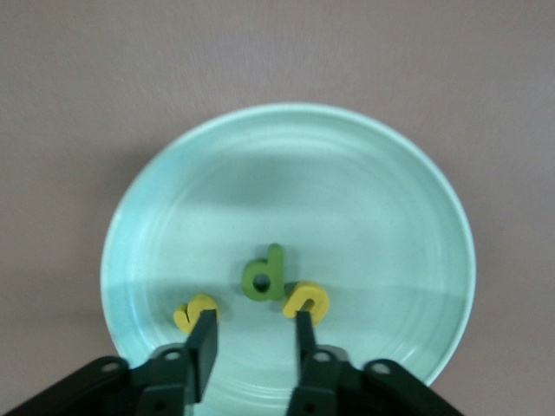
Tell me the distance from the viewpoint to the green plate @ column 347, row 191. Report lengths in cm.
approx. 18.7 centimetres
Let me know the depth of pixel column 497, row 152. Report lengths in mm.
approx. 190 millimetres
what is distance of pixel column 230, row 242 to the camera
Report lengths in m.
approx. 0.192 metres
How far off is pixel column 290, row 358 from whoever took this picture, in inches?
approx. 8.2 inches
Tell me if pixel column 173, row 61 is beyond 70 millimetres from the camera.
yep
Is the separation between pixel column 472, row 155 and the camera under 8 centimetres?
nope
